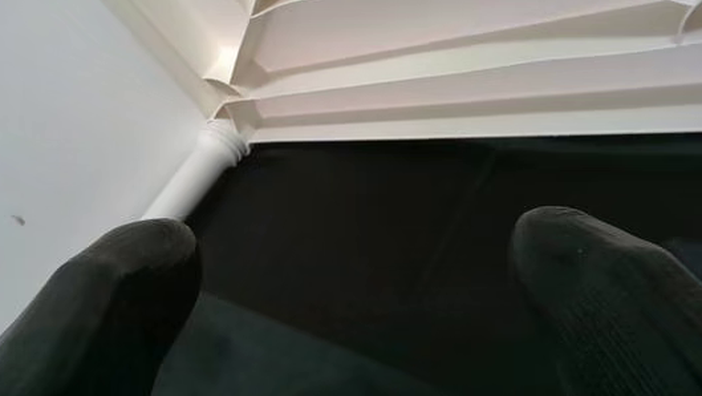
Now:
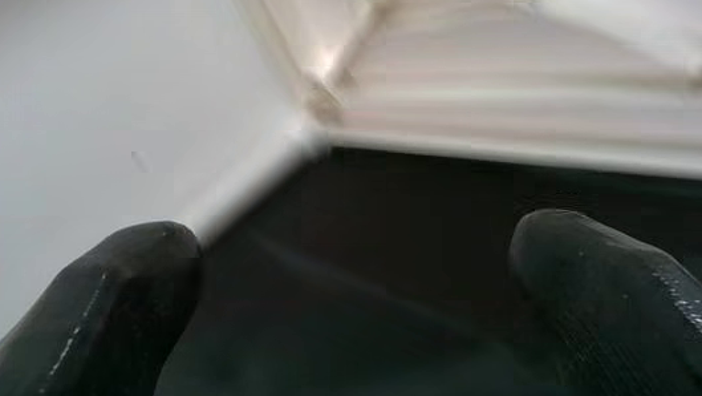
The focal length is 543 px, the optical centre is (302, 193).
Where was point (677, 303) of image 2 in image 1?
on the gripper
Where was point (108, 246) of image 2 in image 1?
on the gripper
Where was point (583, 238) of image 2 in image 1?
on the gripper
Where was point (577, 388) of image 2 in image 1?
on the gripper
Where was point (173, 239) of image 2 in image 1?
on the gripper
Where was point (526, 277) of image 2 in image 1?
on the gripper
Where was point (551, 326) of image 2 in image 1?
on the gripper
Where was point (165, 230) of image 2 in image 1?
on the gripper
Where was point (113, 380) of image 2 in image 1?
on the gripper
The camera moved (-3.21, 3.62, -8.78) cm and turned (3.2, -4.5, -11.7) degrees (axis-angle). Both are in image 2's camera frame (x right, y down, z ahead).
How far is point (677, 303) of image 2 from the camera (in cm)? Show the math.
Match in image 1: it moves with the camera, so can't triangulate
Estimated depth ≈ 6.3 cm
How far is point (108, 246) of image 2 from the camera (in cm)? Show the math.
Match in image 1: it moves with the camera, so can't triangulate
Estimated depth ≈ 7.9 cm
